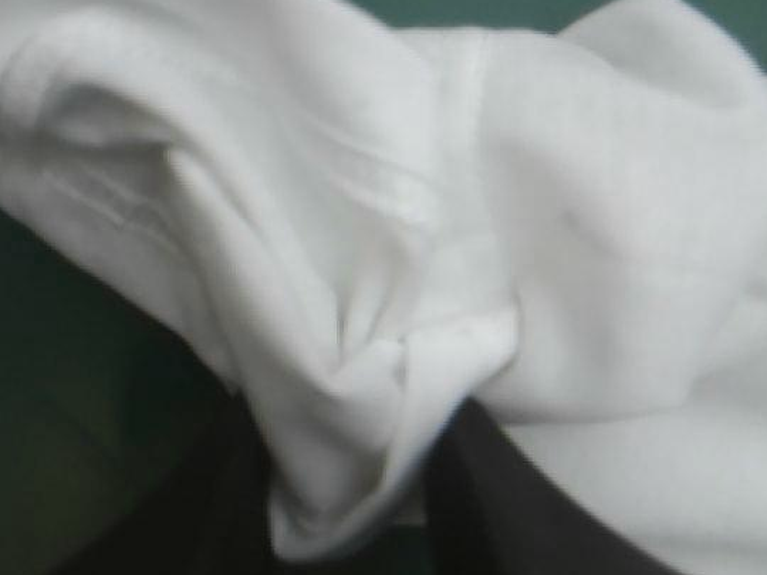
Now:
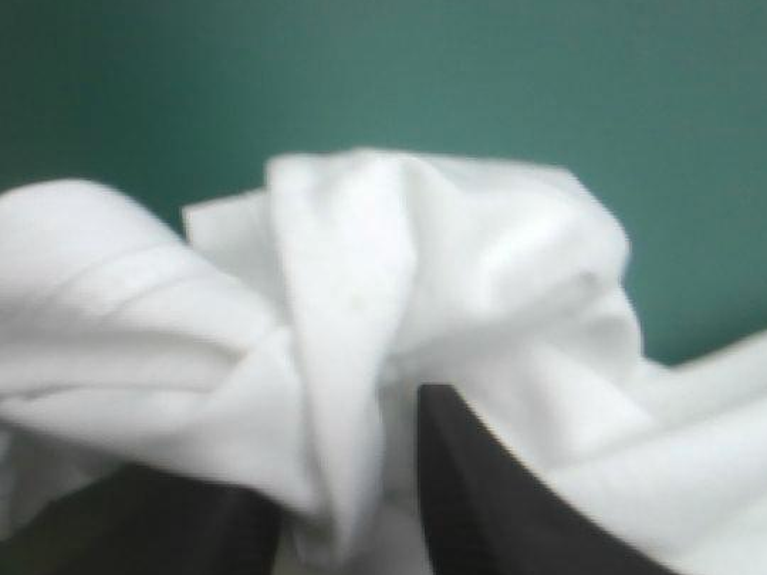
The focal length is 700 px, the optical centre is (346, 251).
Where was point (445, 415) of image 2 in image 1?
on the gripper
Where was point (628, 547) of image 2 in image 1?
on the gripper
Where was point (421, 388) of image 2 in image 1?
moved
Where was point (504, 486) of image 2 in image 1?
on the gripper
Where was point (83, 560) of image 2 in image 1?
on the gripper
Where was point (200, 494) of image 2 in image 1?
on the gripper
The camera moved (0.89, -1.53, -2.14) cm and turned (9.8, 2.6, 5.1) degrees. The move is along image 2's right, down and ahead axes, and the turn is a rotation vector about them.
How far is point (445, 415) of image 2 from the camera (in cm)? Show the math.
Match in image 1: it moves with the camera, so can't triangulate
Depth ~ 10.3 cm
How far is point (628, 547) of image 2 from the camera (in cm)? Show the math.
Match in image 1: it moves with the camera, so can't triangulate
Depth ~ 7.2 cm
